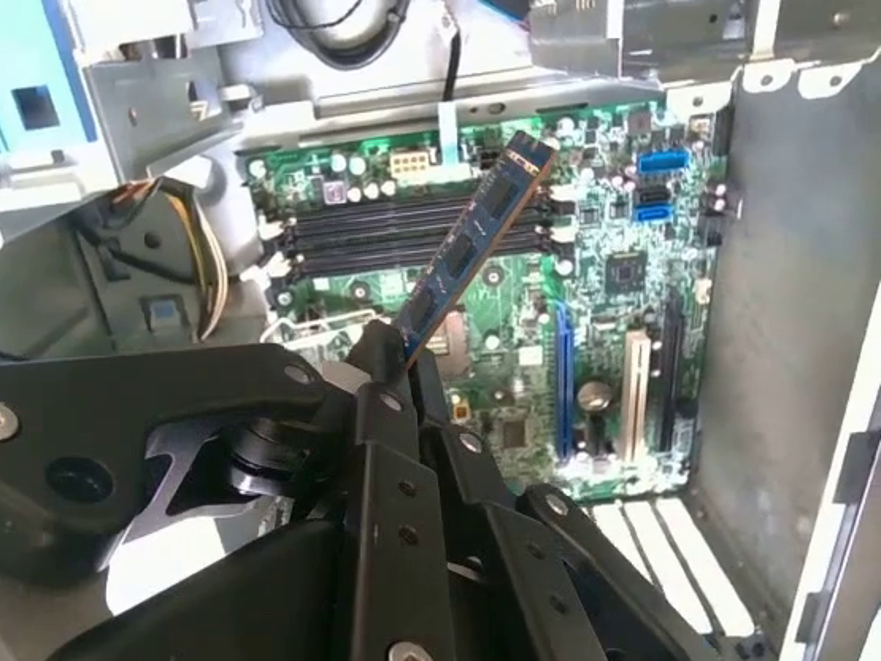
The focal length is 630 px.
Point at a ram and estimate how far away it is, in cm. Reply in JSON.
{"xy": [477, 255], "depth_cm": 13.8}
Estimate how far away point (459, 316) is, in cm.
35.8
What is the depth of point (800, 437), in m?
0.28
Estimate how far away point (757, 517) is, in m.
0.33
